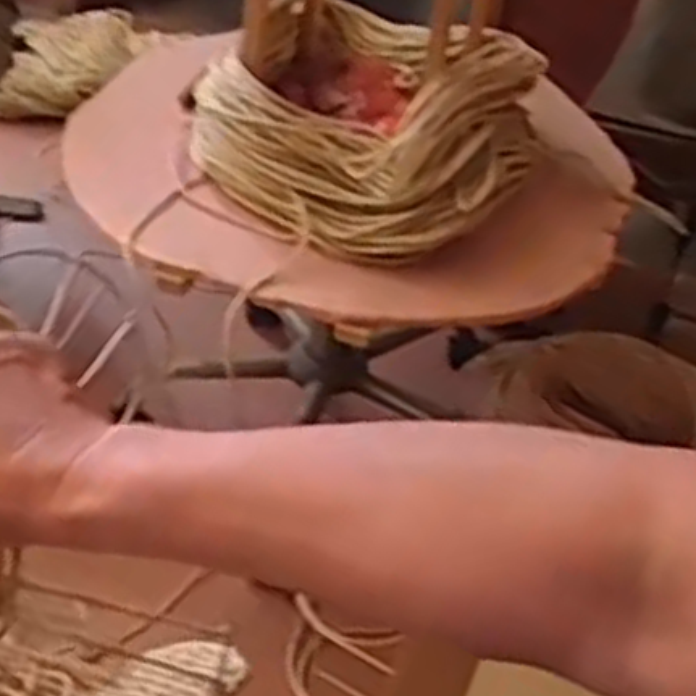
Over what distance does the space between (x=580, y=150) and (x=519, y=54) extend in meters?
0.126

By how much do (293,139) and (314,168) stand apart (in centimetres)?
3.2

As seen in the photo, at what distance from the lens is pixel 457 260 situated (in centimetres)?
103.9

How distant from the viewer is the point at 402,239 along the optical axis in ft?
3.318

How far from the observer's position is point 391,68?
1196mm

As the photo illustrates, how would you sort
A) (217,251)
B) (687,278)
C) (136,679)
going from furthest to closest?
(687,278), (217,251), (136,679)

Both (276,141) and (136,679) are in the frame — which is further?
(276,141)

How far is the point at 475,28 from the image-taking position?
116.5cm

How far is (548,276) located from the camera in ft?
3.405

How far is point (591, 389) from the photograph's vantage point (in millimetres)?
1282

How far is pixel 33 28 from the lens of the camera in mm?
2009

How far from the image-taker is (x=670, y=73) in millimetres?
1330

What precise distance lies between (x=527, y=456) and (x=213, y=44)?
2.754 feet

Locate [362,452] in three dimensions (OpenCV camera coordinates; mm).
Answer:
(5, 41, 460)

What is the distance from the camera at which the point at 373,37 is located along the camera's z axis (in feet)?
4.006

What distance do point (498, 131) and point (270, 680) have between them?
544 millimetres

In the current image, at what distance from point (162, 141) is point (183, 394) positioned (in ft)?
0.954

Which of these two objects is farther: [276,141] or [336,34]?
[336,34]

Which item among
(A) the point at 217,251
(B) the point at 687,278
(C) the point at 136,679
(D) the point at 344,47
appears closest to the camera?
(C) the point at 136,679

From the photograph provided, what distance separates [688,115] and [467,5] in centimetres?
38.9

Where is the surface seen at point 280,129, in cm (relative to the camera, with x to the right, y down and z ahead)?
(-5.9, -19.1, 101.9)

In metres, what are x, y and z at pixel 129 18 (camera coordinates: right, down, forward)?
(-0.378, -0.572, 1.993)

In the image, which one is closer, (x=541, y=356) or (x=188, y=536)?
(x=188, y=536)
